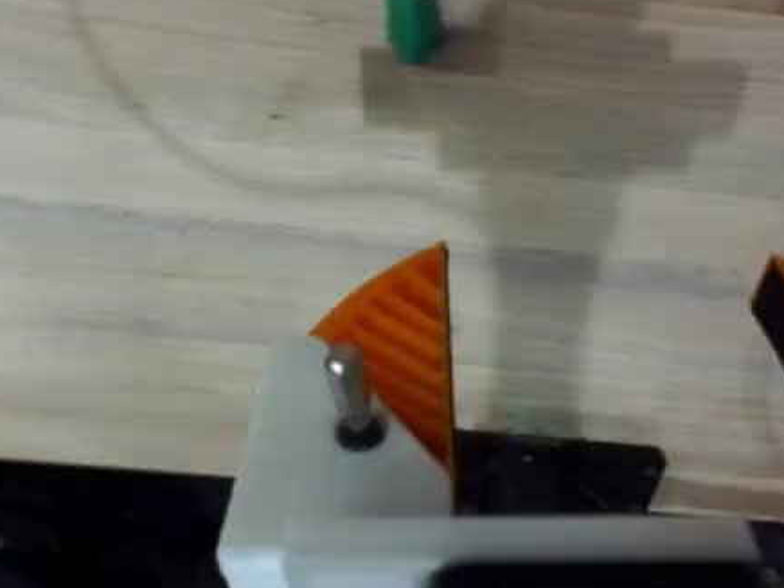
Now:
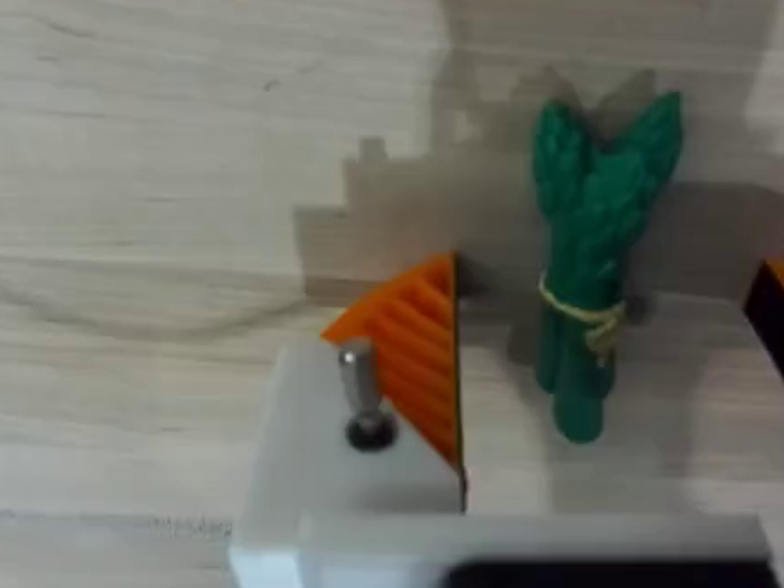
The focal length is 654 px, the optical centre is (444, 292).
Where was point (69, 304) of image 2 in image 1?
[131, 0]
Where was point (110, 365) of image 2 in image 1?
[150, 53]
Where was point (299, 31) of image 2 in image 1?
out of view
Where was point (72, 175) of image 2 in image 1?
out of view
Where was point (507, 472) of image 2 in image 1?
[406, 163]
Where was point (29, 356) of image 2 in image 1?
[101, 42]
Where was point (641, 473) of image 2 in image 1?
[495, 169]
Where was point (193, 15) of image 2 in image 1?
out of view
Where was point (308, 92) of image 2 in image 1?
out of view
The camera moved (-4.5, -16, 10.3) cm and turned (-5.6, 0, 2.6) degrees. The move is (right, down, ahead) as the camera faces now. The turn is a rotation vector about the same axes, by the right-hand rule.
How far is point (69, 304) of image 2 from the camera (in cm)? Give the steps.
Match in image 1: (131, 0)
Lens distortion: small
Without the rotation = (131, 0) rotated by (5.6, 0, -2.6) degrees = (100, -65)
Disparity in y = -65 - 304 = -369 px
Pixels from centre = -65 - 292 = -357 px
Depth = (focal length × move down - pixels from centre × move ahead) / disparity = (654 × (-16) - (-357) × 10.3) / (-369) = (-10464 - (-3677.1)) / (-369) = -6786.9 / (-369) = 18.4 cm
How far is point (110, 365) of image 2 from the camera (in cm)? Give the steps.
Match in image 1: (150, 53)
Lens distortion: small
Without the rotation = (150, 53) rotated by (5.6, 0, -2.6) degrees = (125, -8)
Disparity in y = -8 - 365 = -373 px
Pixels from centre = -8 - 292 = -300 px
Depth = (focal length × move down - pixels from centre × move ahead) / disparity = (654 × (-16) - (-300) × 10.3) / (-373) = (-10464 - (-3090)) / (-373) = -7374 / (-373) = 19.8 cm
